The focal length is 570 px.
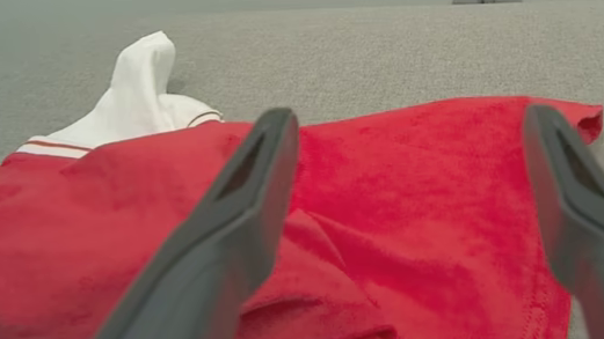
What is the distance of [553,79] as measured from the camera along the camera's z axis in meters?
0.363

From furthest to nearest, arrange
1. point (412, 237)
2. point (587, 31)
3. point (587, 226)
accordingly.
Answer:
point (587, 31), point (412, 237), point (587, 226)

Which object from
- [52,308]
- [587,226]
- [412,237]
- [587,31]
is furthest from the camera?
[587,31]

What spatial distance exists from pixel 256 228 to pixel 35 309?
0.186 m

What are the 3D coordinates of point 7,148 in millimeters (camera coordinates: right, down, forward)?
(-201, -16, 428)

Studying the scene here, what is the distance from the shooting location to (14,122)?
0.458 metres

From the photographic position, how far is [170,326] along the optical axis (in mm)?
73

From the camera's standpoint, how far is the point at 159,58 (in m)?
0.417

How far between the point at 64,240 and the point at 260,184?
192mm

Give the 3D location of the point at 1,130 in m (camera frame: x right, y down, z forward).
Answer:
(-0.218, -0.031, 0.453)

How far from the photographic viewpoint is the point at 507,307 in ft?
0.794

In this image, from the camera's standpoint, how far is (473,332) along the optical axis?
23.8 cm

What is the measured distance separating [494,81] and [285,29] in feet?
0.678

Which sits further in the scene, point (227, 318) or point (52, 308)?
point (52, 308)

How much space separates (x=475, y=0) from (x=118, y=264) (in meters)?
0.735

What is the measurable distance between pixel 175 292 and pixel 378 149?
9.67 inches

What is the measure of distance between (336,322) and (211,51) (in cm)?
32.2

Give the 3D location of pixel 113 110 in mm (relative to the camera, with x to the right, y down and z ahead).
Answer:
(-128, -42, 415)

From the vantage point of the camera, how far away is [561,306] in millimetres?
236

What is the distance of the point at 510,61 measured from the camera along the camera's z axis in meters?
0.391

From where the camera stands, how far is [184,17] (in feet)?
1.903
